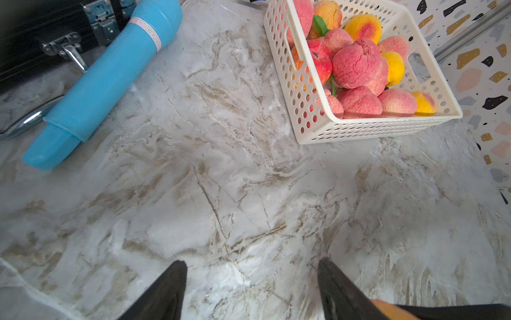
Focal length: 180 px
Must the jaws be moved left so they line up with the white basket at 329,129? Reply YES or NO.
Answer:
NO
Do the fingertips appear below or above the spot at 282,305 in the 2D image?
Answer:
above
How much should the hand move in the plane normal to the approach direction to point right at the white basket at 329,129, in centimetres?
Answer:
right 10.1 cm; up 2.2 cm
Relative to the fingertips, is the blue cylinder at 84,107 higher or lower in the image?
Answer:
higher
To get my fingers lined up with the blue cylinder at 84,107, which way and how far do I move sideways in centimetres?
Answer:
left 15.8 cm
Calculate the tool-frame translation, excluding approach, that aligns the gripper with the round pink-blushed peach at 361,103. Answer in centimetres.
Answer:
right 16.1 cm; up 4.5 cm
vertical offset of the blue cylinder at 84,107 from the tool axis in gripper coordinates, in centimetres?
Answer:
up 5.9 cm
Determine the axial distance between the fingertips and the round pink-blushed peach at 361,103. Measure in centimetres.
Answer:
21.4 cm
